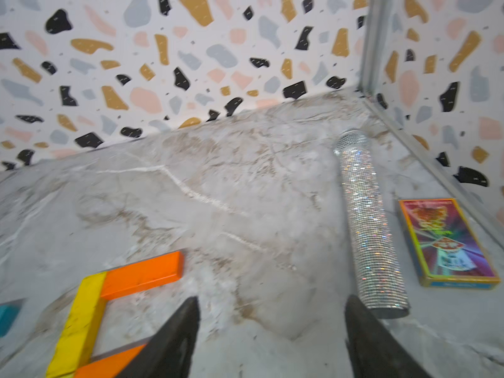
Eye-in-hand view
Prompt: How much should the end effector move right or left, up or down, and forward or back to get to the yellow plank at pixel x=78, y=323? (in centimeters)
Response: left 20 cm, down 13 cm, forward 7 cm

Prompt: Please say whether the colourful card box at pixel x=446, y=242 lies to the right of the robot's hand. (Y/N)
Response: Y

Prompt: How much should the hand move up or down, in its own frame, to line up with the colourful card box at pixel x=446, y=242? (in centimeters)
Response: down 5 cm

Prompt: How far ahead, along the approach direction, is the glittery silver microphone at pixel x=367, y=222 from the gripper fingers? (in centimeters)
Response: ~12 cm

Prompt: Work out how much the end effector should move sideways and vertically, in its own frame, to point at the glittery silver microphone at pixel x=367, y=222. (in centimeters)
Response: right 10 cm, down 4 cm

